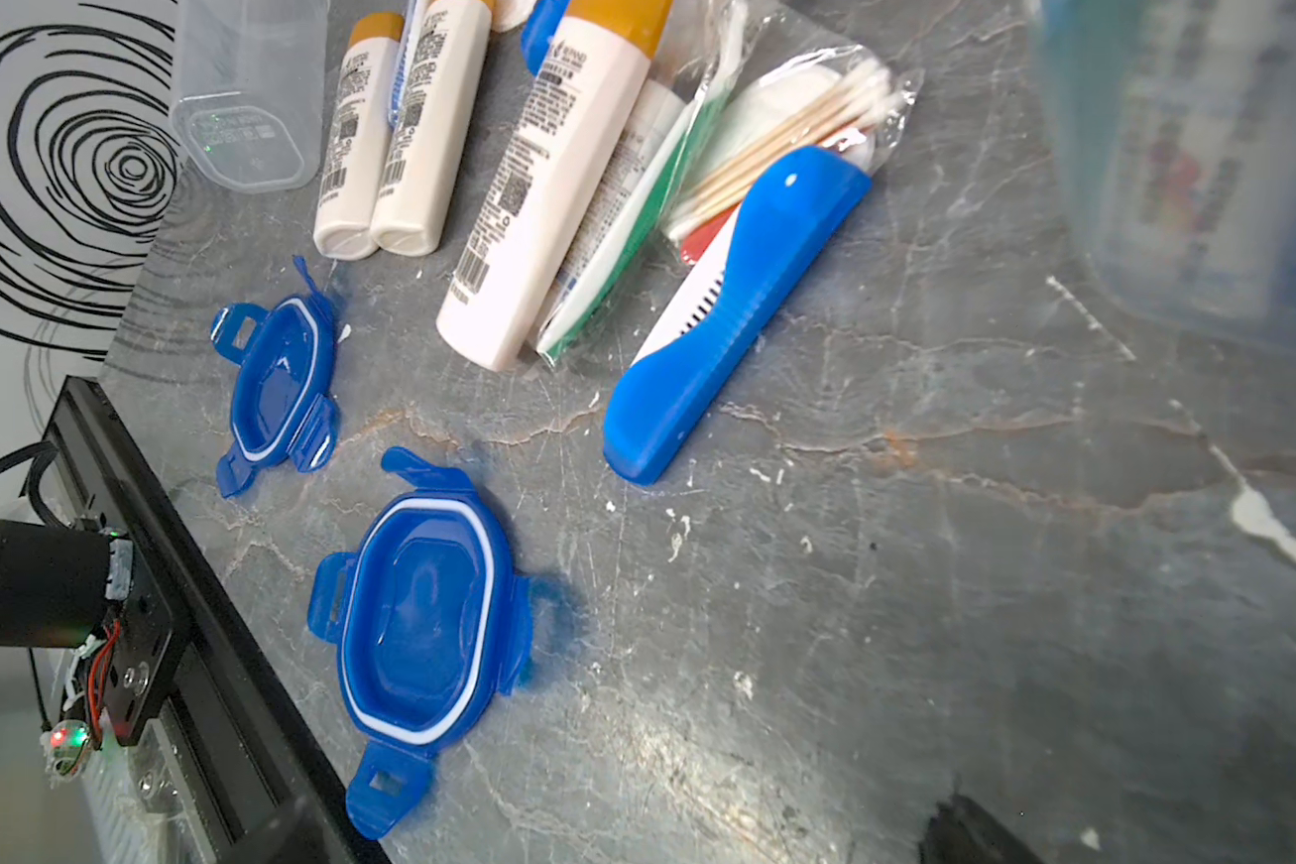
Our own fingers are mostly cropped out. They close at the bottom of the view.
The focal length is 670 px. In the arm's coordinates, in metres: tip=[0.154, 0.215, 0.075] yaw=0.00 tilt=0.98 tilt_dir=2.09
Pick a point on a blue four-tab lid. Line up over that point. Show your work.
Blue four-tab lid: at (419, 606)
Where the gripper would land: (814, 790)
Gap right in the image: about -0.141 m
Gap up in the image: about 0.047 m
Image right, in the arm's axes = (cos(yaw), sin(yaw)) = (cos(0.00), sin(0.00)) = (1.000, 0.000)
Image up, in the arm's axes = (-sin(yaw), cos(yaw)) = (0.000, 1.000)
Move = gap right * image right + gap up * image up = -0.141 * (1.000, 0.000) + 0.047 * (0.000, 1.000) = (-0.141, 0.047) m
Goal = tip + move = (0.154, 0.215) + (-0.141, 0.047) = (0.013, 0.262) m
Length of the move = sqrt((-0.141)^2 + 0.047^2) = 0.149 m
Lined up already (within 0.02 m)? 0.149 >= 0.02, so no
